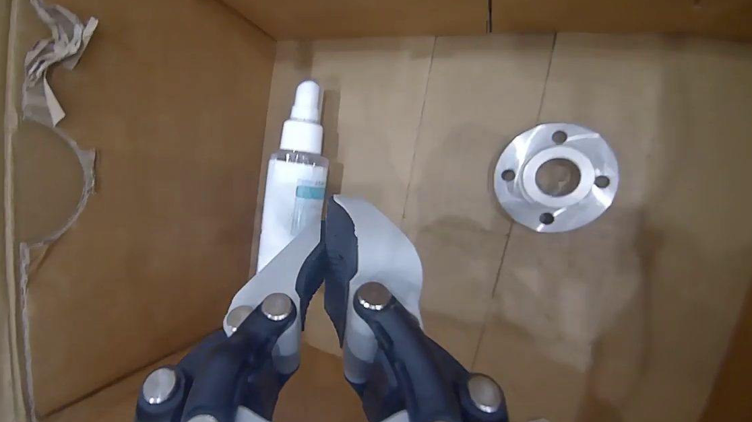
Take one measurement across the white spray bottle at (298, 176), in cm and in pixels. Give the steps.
Physical size ≈ 3.7 cm
Edge pixels: (267, 172), (327, 180)
Apparent size = √((327 - 267)² + (180 - 172)²) = 61 px
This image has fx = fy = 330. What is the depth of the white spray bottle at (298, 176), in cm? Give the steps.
Depth = focal length · physical size / apparent size = 330 · 3.7 / 61 = 20.0 cm
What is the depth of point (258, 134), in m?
0.23
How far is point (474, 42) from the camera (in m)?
0.17
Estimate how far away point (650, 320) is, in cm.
14.9
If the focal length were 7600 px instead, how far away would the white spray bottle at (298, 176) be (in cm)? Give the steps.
Depth = focal length · physical size / apparent size = 7600 · 3.7 / 61 = 461.0 cm
